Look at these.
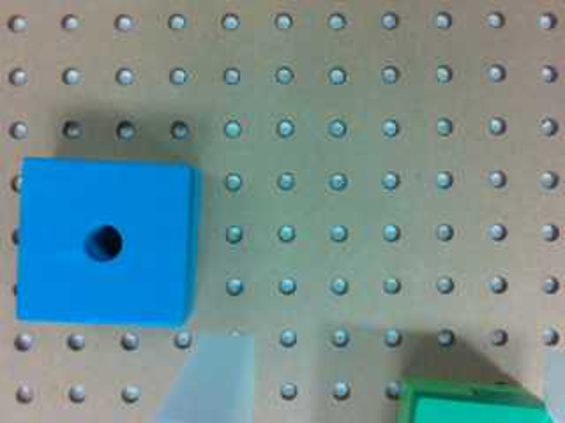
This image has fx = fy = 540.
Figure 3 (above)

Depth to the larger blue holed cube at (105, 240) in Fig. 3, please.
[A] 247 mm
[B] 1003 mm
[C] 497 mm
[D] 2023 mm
A
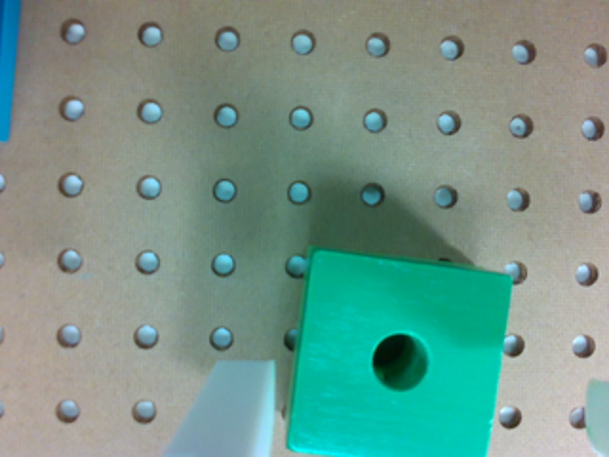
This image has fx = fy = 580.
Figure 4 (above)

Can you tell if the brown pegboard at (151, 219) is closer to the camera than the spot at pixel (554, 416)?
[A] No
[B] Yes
A
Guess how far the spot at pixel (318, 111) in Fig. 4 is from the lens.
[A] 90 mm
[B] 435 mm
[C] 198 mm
C
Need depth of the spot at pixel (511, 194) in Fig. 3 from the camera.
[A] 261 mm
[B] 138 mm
A
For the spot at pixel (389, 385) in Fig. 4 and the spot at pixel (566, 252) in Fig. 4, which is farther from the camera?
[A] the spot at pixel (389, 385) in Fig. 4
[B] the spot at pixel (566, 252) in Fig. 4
B
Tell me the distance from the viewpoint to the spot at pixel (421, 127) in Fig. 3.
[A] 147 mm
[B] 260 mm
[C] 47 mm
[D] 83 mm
B
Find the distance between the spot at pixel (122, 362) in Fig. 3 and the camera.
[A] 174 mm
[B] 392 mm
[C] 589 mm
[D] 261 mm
D
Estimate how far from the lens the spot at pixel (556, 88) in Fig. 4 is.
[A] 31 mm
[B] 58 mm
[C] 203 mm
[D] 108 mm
C
